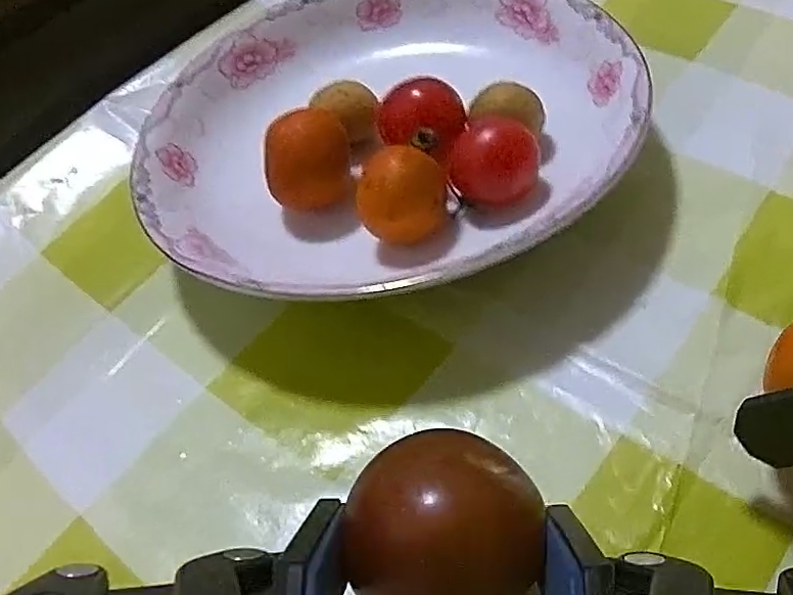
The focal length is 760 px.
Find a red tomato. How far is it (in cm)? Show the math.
Position in the image: (491, 161)
Edges: (448, 161), (539, 161)
Size in pixels = 539 - 448 = 91 px
Actual size ≈ 2.9 cm
Distance = focal length · actual size / size in pixels = 760 · 2.9 / 91 = 24.2 cm
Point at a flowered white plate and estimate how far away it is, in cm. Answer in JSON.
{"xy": [468, 27], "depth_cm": 29.9}
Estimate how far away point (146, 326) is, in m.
0.246
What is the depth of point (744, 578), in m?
0.170
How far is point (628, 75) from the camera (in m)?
0.240
